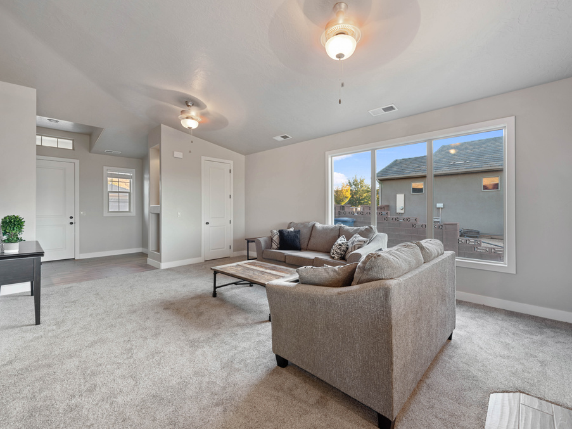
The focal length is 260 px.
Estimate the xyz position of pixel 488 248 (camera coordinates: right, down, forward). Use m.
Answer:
(2.56, 0.42, 3.18)

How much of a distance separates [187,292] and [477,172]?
13.8 ft

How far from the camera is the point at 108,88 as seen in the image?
14.0 ft

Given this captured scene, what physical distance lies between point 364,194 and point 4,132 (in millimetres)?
5469

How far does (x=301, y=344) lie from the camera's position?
175 centimetres

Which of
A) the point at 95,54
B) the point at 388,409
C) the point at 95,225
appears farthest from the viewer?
the point at 95,225

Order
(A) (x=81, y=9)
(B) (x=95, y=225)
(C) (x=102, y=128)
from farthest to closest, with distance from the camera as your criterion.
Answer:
(B) (x=95, y=225)
(C) (x=102, y=128)
(A) (x=81, y=9)

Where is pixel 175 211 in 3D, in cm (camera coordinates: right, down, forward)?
(-228, -5, 545)

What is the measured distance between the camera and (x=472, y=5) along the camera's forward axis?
78.3 inches

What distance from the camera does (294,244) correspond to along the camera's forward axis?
4630 mm

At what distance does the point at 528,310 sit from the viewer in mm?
2839

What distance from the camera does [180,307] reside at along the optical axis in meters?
3.15

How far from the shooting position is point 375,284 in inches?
52.9

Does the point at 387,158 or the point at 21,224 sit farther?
the point at 387,158

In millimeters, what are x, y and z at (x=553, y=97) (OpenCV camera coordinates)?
(2875, -1252, 2685)

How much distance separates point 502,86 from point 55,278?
7005 mm

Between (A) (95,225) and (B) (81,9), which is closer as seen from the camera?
(B) (81,9)

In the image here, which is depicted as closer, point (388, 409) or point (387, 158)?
point (388, 409)

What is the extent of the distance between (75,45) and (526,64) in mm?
5129

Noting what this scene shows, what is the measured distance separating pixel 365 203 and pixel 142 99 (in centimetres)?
411

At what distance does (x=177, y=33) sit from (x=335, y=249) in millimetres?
3305

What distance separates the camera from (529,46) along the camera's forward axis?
7.48 feet

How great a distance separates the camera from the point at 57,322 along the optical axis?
280 centimetres
